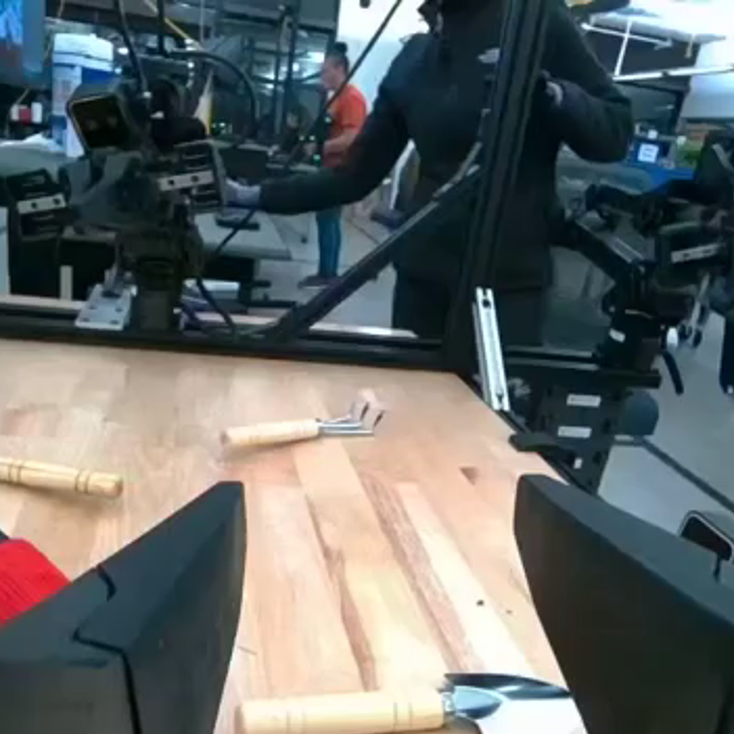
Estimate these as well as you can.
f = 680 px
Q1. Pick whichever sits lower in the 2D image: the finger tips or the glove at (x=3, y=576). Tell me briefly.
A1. In the 2D image, the glove at (x=3, y=576) appears lower than the finger tips.

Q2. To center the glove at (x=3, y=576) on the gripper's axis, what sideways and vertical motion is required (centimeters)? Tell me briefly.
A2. Move the gripper 13.2 cm left and 10.6 cm down.

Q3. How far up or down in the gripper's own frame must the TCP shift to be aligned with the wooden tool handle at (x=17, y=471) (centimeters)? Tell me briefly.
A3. You'd move 15.4 cm down.

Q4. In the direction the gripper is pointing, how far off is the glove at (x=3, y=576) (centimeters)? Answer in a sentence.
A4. Along the gripper's pointing direction, the glove at (x=3, y=576) lies ahead of the fingertips by 12.6 cm.

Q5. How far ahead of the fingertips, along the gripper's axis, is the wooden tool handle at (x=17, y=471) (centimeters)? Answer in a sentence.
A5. The along-axis distance from the fingertips to the wooden tool handle at (x=17, y=471) works out to 30.8 cm.

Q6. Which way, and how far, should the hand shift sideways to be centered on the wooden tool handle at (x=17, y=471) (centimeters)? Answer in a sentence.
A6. With respect to the gripper tips, the lateral displacement of the wooden tool handle at (x=17, y=471) is 20.9 cm left.

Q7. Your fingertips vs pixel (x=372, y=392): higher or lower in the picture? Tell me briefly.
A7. The fingertips are lower in the picture.

